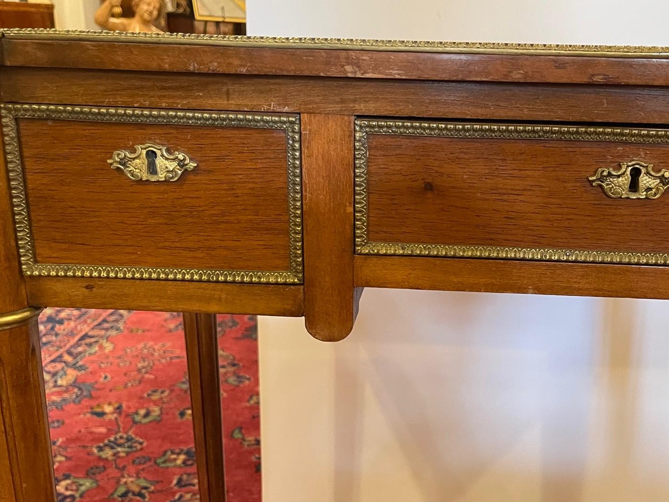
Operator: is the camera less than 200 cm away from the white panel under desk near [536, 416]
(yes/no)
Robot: yes
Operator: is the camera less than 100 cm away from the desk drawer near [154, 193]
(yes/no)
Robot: yes
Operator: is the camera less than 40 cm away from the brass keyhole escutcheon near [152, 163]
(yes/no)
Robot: no
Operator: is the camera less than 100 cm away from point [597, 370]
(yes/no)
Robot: no
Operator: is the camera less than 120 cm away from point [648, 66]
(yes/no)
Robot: yes
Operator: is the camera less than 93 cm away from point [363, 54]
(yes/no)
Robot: yes
